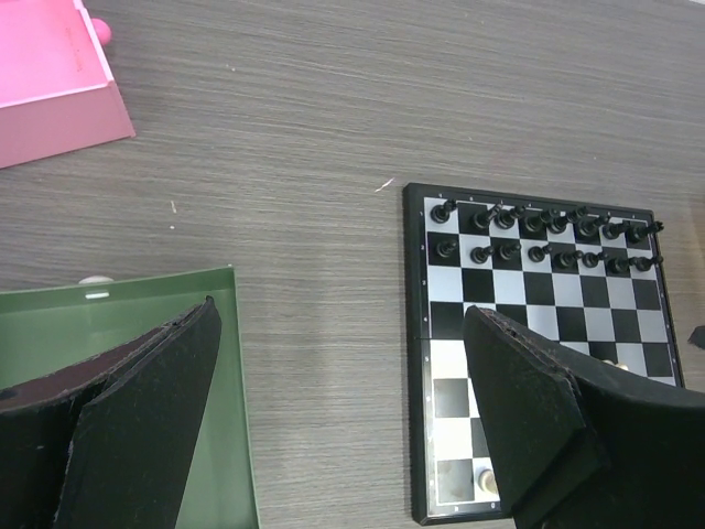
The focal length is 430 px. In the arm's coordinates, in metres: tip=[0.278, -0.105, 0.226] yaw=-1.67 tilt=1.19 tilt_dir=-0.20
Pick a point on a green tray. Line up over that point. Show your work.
Green tray: pixel (52, 327)
Going straight down, the gripper lands at: (281, 366)
Error right in the picture ≈ -0.166 m
Error up in the picture ≈ 0.026 m
Picture right, in the arm's axes = (cos(yaw), sin(yaw)) = (cos(-1.67), sin(-1.67)) = (-0.099, -0.995)
Picture up, in the arm's axes = (-sin(yaw), cos(yaw)) = (0.995, -0.099)
Move = error right × picture right + error up × picture up = -0.166 × (-0.099, -0.995) + 0.026 × (0.995, -0.099) = (0.042, 0.163) m
Target = tip + move = (0.278, -0.105) + (0.042, 0.163) = (0.320, 0.058) m
Length of the move = √(0.042² + 0.163²) = 0.168 m
Lined up before moving (within 0.02 m)? 0.168 ≥ 0.02, so no
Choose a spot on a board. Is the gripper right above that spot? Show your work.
Board: pixel (608, 314)
Going straight down, the gripper lands at: (281, 366)
Error right in the picture ≈ 0.308 m
Error up in the picture ≈ 0.050 m
Picture right, in the arm's axes = (cos(yaw), sin(yaw)) = (cos(-1.67), sin(-1.67)) = (-0.099, -0.995)
Picture up, in the arm's axes = (-sin(yaw), cos(yaw)) = (0.995, -0.099)
Move = error right × picture right + error up × picture up = 0.308 × (-0.099, -0.995) + 0.050 × (0.995, -0.099) = (0.019, -0.311) m
Target = tip + move = (0.278, -0.105) + (0.019, -0.311) = (0.297, -0.416) m
Length of the move = √(0.019² + (-0.311)²) = 0.312 m
Lined up (within 0.02 m)? 0.312 ≥ 0.02, so no
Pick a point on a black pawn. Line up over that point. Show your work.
Black pawn: pixel (442, 212)
Going straight down, the gripper lands at: (281, 366)
Error right in the picture ≈ 0.133 m
Error up in the picture ≈ 0.133 m
Picture right, in the arm's axes = (cos(yaw), sin(yaw)) = (cos(-1.67), sin(-1.67)) = (-0.099, -0.995)
Picture up, in the arm's axes = (-sin(yaw), cos(yaw)) = (0.995, -0.099)
Move = error right × picture right + error up × picture up = 0.133 × (-0.099, -0.995) + 0.133 × (0.995, -0.099) = (0.119, -0.146) m
Target = tip + move = (0.278, -0.105) + (0.119, -0.146) = (0.397, -0.251) m
Length of the move = √(0.119² + (-0.146)²) = 0.188 m
Lined up before moving (within 0.02 m)? 0.188 ≥ 0.02, so no
